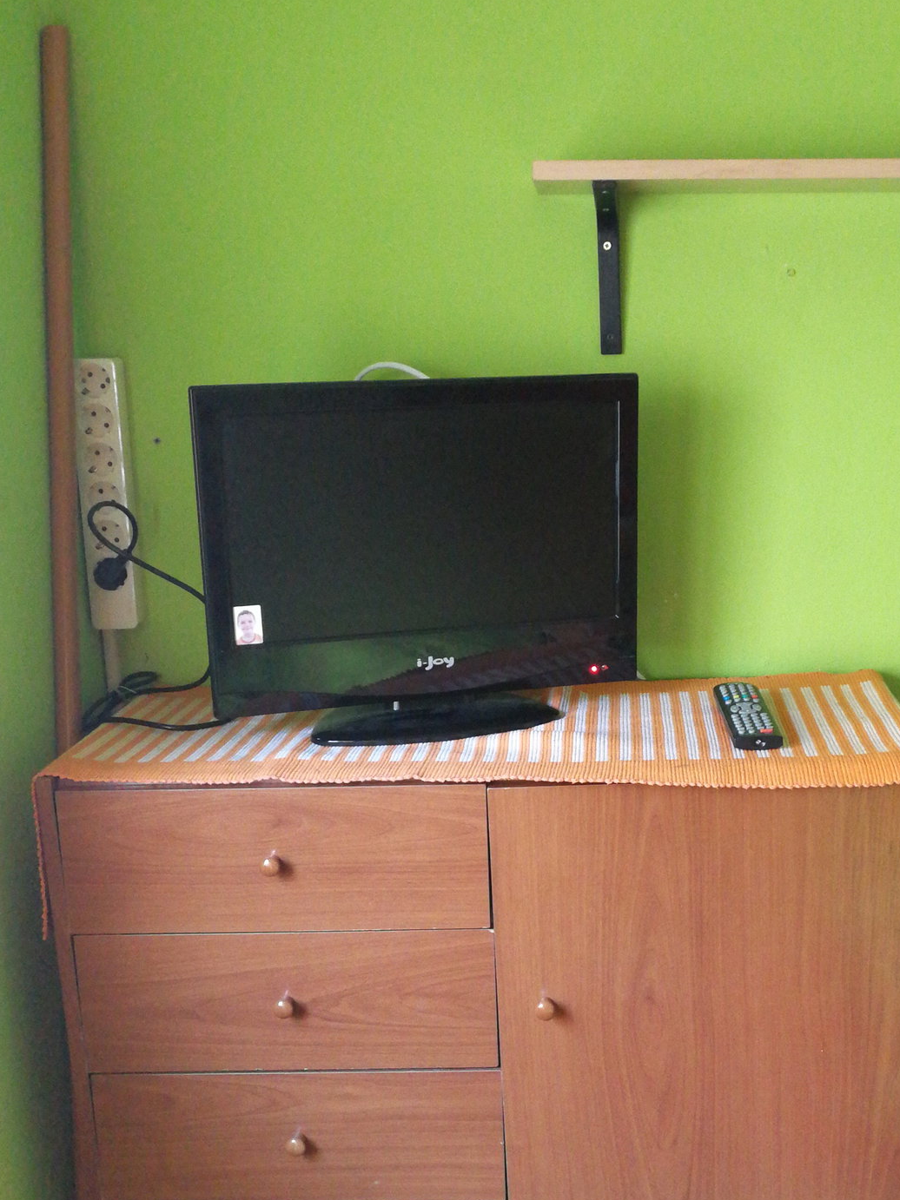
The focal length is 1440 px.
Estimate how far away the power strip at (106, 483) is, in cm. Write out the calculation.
Opposite edges: (96, 357), (115, 630)
True size ≈ 31.3 cm
Size in the image = √((115 − 96)² + (630 − 357)²) = 274 px
Depth = focal length × true size ÷ size in the image = 1440 × 31.3 ÷ 274 = 164.5 cm
